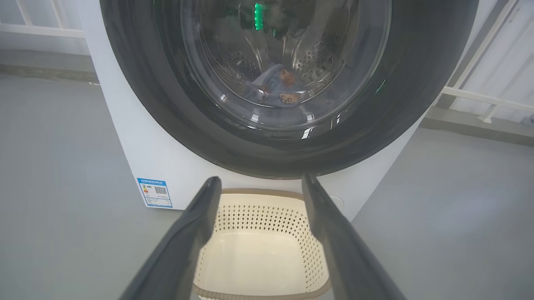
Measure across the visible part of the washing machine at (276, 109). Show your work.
Actual span ≈ 52.9 cm
Edge pixels: (109, 109), (426, 109)
Span in pixels = 426 - 109 = 317 px
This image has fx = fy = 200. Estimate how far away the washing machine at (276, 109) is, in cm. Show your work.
Depth = focal length * actual span / span in pixels = 200 * 52.9 / 317 = 33.4 cm
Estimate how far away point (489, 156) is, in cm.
104.4
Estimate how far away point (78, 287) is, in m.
0.379
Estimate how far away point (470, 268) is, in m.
0.514
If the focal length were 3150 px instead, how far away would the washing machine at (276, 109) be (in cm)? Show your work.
Depth = focal length * actual span / span in pixels = 3150 * 52.9 / 317 = 525.7 cm
